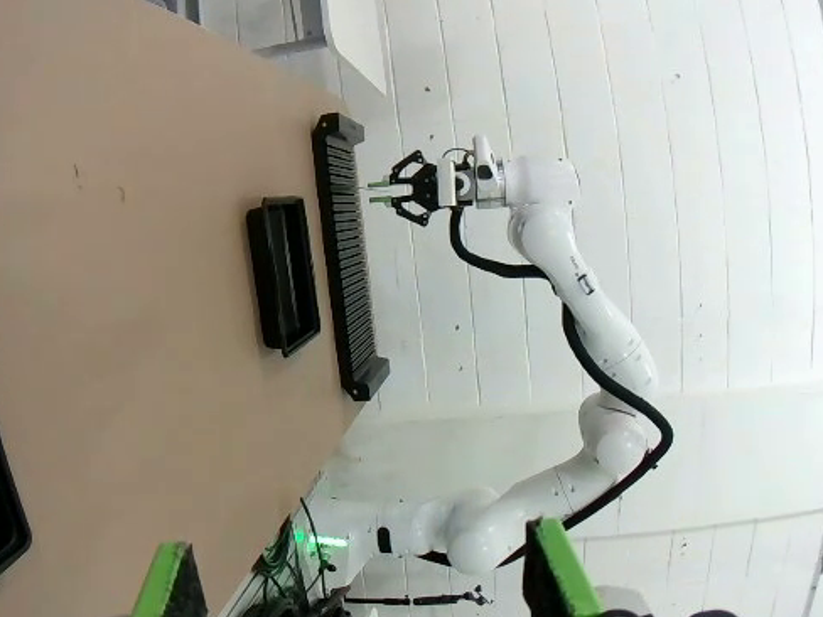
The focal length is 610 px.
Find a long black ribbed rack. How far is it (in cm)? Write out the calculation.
Position in the image: (338, 132)
Opposite edges: (335, 113), (366, 399)
Size in the image = sqrt((366 - 335)**2 + (399 - 113)**2) = 288 px
Real size ~ 48.0 cm
Depth = focal length * real size / size in the image = 610 * 48.0 / 288 = 101.7 cm
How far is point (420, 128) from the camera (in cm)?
200.0
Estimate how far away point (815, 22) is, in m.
1.561
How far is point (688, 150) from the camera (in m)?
1.790
